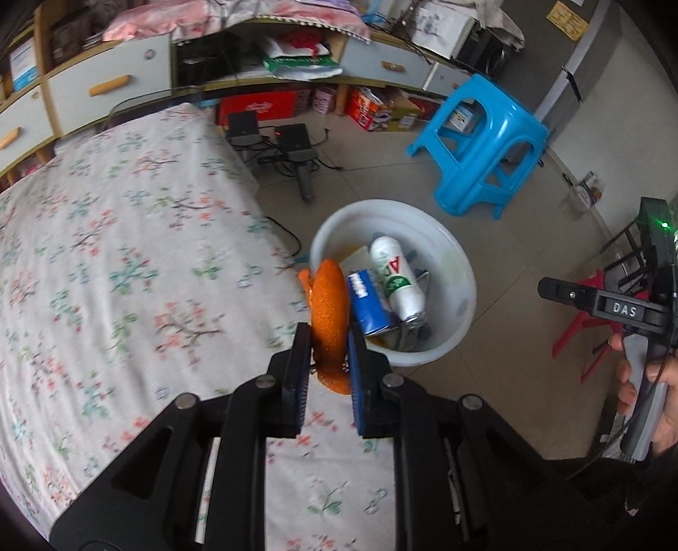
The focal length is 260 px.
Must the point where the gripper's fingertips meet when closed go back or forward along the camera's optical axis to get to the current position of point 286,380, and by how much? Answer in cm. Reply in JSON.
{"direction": "back", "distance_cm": 5.2}

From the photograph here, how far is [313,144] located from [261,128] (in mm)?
203

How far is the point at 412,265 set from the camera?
0.364 metres

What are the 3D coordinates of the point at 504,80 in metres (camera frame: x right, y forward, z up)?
(1.011, 0.956, 1.076)

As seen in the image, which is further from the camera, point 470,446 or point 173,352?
point 173,352

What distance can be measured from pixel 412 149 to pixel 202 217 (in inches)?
38.00

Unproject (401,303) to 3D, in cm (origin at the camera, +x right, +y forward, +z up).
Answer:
(7.3, 25.7, -3.7)

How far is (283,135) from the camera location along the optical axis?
616mm

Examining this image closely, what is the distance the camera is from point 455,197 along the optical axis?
2.627ft

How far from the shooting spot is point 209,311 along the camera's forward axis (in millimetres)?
178

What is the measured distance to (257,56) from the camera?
2.110 ft

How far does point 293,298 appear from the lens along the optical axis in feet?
0.660

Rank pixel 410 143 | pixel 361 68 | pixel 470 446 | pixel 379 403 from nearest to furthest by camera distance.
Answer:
pixel 470 446, pixel 379 403, pixel 361 68, pixel 410 143

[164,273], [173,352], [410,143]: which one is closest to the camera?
[173,352]

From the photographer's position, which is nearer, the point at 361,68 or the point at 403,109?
the point at 361,68

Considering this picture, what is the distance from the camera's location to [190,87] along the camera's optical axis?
53.0cm

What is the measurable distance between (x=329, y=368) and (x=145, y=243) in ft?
0.629

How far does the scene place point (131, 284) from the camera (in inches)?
6.64

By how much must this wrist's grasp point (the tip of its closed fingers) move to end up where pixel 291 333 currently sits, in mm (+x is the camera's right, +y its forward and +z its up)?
(-28, 56, -14)

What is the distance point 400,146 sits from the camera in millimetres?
982

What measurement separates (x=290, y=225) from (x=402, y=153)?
2.033 feet

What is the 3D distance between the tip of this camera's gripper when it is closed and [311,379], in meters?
0.062

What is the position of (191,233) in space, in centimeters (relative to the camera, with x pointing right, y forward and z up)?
(-12.0, 20.5, 2.9)

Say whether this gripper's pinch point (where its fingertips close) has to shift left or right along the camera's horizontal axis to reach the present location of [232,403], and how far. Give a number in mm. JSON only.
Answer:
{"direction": "left", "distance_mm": 28}

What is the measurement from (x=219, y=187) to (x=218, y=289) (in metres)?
0.111

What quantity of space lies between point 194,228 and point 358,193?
619mm
